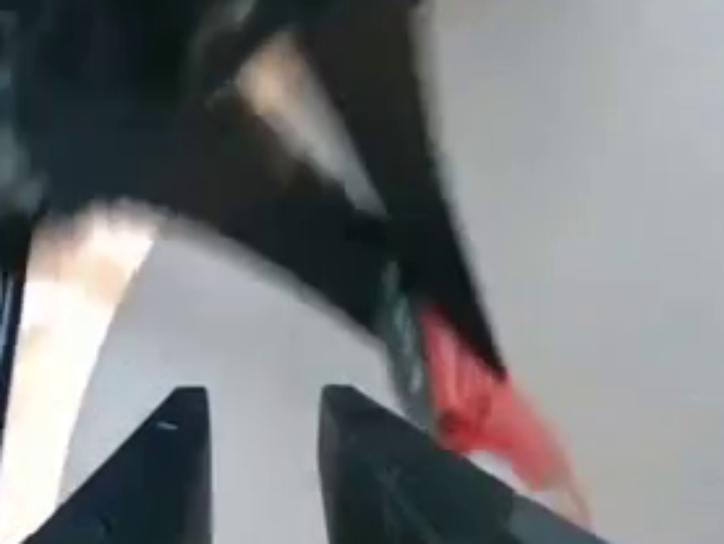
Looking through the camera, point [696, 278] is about 267 mm away.
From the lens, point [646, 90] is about 309 mm away.
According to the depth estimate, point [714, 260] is 267 mm from the camera.
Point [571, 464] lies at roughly 262 mm from the camera.
